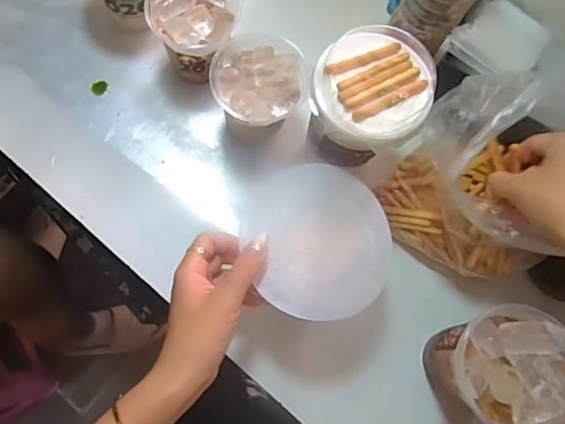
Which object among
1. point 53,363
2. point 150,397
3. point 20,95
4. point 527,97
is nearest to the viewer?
point 150,397

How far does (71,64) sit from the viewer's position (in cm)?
52.1

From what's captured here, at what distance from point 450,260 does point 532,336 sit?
109 mm

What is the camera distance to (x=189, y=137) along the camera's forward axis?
520mm

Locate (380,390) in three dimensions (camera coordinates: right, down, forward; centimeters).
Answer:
(9.0, 16.6, 49.6)

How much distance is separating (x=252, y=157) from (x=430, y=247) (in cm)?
19.8

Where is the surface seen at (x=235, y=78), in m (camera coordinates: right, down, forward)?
(-0.044, -0.126, 0.450)

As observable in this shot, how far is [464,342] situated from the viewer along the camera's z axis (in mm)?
389

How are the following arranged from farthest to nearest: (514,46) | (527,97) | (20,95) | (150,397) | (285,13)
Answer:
(285,13) > (20,95) > (514,46) > (527,97) > (150,397)

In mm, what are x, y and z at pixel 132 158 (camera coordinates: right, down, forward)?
(-159, -57, 508)

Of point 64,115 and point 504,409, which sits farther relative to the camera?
point 64,115

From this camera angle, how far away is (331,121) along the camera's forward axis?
15.00 inches

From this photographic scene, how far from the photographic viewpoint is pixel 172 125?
0.521 meters

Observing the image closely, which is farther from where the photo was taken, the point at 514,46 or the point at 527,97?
the point at 514,46

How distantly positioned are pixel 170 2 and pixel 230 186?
19.6 centimetres

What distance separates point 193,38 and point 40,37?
20.8cm

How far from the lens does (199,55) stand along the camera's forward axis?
0.464m

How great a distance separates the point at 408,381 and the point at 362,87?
28.6cm

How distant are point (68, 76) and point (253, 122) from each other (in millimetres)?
230

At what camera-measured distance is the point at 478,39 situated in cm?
44.5

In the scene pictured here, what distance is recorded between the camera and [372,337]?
0.500m

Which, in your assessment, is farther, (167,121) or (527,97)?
(167,121)

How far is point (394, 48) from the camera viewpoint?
39.4 cm
